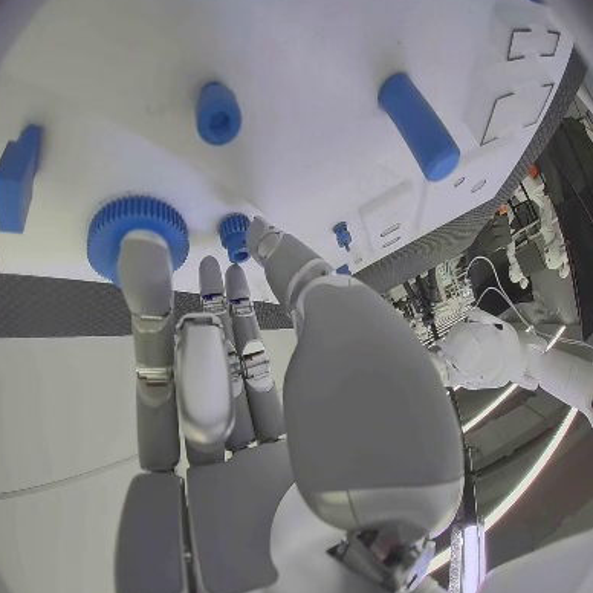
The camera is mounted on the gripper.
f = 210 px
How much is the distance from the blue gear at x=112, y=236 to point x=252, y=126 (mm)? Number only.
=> 79
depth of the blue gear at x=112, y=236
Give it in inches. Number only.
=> 3.0
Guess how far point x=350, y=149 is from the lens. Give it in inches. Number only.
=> 4.0
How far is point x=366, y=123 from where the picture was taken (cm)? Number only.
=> 8.5
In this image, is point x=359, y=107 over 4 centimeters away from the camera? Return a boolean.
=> True
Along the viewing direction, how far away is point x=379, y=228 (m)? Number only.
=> 0.206
